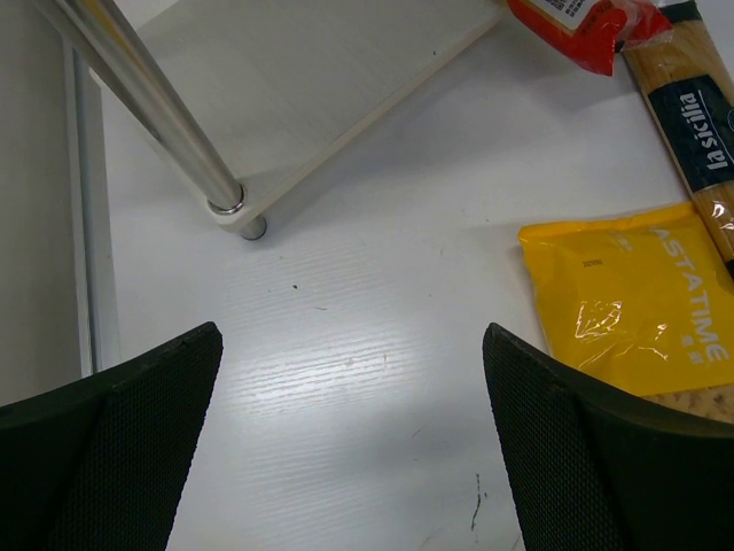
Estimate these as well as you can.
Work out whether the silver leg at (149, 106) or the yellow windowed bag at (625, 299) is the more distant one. The yellow windowed bag
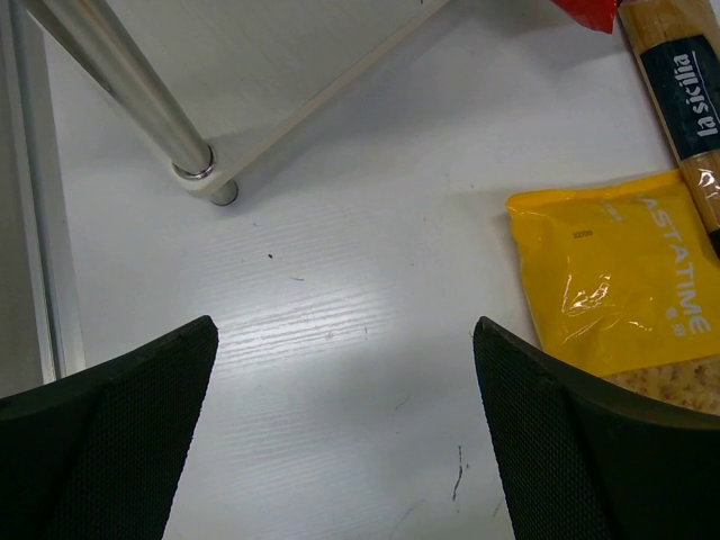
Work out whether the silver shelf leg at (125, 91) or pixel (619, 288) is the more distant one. Pixel (619, 288)
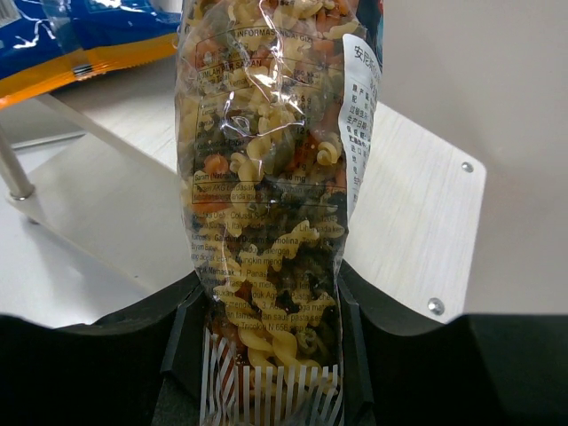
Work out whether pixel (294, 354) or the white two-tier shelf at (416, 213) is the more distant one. The white two-tier shelf at (416, 213)
